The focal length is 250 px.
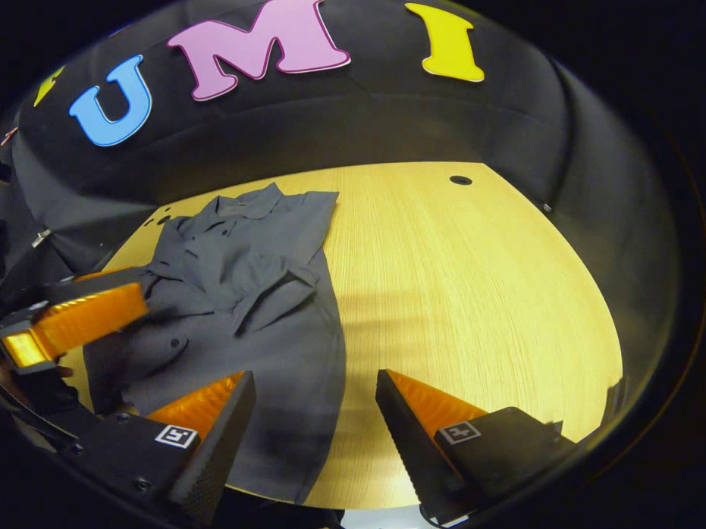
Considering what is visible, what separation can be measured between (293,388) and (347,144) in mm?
587

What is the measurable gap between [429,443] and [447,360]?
0.557 feet

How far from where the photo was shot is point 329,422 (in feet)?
0.587

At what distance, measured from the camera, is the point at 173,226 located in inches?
16.25

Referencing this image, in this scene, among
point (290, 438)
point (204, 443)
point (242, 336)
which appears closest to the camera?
point (204, 443)

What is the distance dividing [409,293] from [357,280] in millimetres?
69

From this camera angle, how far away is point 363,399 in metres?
0.199

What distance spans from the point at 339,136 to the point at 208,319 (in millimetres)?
527

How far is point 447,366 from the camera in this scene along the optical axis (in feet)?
0.704

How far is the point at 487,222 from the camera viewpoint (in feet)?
1.249

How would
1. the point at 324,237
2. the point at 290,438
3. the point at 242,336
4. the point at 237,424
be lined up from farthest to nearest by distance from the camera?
the point at 324,237 > the point at 242,336 > the point at 290,438 > the point at 237,424

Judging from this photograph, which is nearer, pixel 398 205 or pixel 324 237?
pixel 324 237

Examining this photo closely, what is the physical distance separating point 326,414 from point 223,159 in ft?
2.190

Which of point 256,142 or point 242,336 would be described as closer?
point 242,336

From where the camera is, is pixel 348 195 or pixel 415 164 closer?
pixel 348 195

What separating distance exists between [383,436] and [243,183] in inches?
28.50

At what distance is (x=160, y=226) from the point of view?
53.4cm

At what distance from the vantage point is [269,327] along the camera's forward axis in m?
0.257

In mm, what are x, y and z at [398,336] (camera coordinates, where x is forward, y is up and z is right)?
(248, -84, 50)

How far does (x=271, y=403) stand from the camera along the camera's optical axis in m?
0.190

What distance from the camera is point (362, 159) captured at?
596 mm

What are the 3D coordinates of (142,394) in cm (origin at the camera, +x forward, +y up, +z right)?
(17.2, -18.2, -24.7)

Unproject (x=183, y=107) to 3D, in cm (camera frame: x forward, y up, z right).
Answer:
(34.8, 43.3, -36.4)
